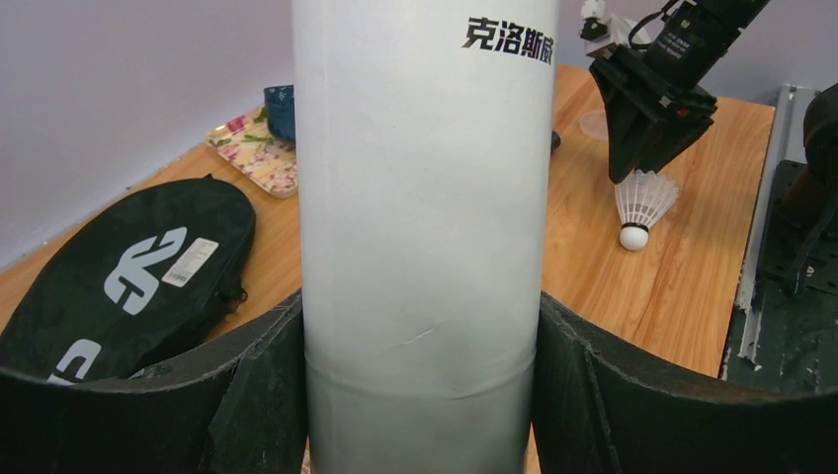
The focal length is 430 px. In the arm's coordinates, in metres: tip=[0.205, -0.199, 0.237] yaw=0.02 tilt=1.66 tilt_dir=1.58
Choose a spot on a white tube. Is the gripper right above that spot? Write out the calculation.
White tube: at (426, 108)
Where the gripper would land: below the picture
Gap right in the picture ≈ 0.010 m
Gap up in the picture ≈ -0.018 m, ignoring height (the point only appears above the landing spot because of the viewpoint)
Picture right, in the arm's axes = (cos(yaw), sin(yaw)) = (cos(0.02), sin(0.02)) = (1.000, 0.020)
Picture up, in the arm's axes = (-sin(yaw), cos(yaw)) = (-0.020, 1.000)
Move = gap right * picture right + gap up * picture up = 0.010 * (1.000, 0.020) + (-0.018) * (-0.020, 1.000) = (0.010, -0.018) m
Target = tip + move = (0.205, -0.199) + (0.010, -0.018) = (0.215, -0.217) m
Length of the move = sqrt(0.010^2 + (-0.018)^2) = 0.021 m
Lined up (within 0.02 m)? 0.021 >= 0.02, so no
